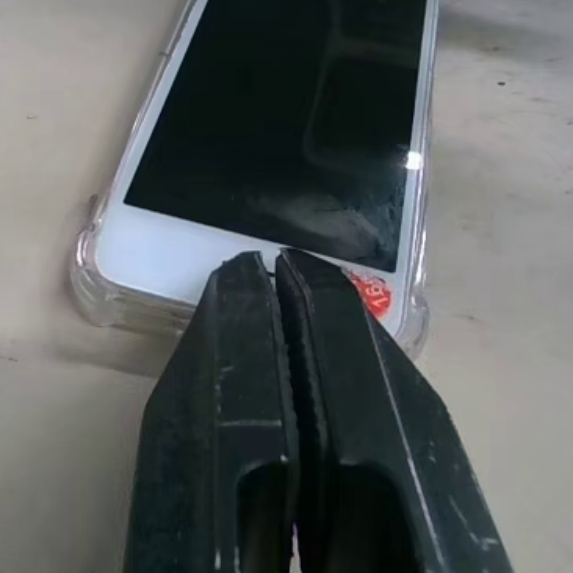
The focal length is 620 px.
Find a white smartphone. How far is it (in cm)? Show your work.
Position in the image: (279, 138)
Opposite edges: (153, 89), (424, 146)
Size in pixels = √((424 − 153)² + (146 − 89)²) = 277 px
True size ≈ 5.9 cm
Depth = focal length × true size ÷ size in pixels = 620 × 5.9 ÷ 277 = 13.2 cm
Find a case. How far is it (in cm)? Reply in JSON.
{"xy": [105, 302], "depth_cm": 10.7}
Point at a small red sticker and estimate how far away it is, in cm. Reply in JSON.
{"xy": [376, 291], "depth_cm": 10.7}
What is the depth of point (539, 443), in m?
0.103
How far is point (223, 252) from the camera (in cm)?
11.0
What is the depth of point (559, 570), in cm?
9.1
